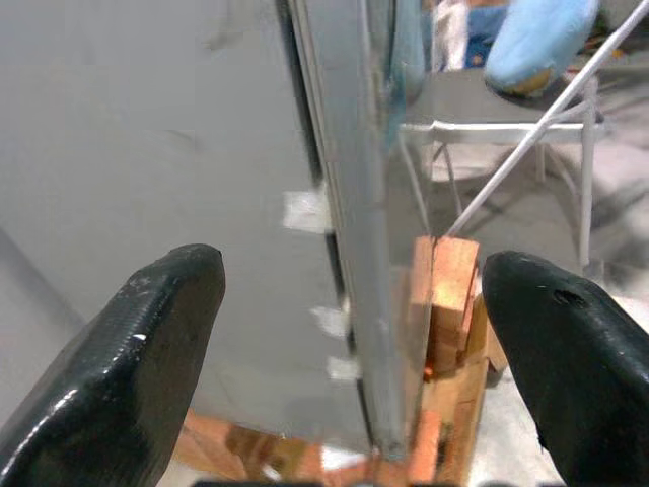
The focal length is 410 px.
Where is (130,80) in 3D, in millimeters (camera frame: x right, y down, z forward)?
(-125, -105, 261)

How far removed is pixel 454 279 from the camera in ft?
2.697

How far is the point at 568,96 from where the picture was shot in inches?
30.52

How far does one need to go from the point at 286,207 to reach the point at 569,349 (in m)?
0.238

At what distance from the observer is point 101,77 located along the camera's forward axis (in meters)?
0.267

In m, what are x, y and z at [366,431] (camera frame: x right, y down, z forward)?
(0.051, 0.236, 0.520)

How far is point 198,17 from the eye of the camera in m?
0.219

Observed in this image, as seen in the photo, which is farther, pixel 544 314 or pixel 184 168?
pixel 184 168

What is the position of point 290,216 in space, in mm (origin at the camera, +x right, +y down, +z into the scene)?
(-26, -20, 298)

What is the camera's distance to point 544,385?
0.252ft

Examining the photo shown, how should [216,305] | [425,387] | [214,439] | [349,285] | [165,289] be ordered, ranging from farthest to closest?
[425,387]
[214,439]
[349,285]
[216,305]
[165,289]

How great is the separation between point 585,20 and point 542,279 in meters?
0.955

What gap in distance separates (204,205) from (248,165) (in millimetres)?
63

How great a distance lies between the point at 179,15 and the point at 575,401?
24.7cm

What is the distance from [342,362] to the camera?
41.4cm

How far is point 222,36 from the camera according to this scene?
8.74 inches

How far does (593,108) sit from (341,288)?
753 mm

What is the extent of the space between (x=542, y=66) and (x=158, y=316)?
39.06 inches

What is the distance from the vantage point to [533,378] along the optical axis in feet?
0.264

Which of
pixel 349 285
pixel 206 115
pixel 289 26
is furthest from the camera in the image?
pixel 349 285

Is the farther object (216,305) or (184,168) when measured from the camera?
(184,168)

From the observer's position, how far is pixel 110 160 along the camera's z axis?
319 mm

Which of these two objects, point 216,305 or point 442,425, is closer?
point 216,305
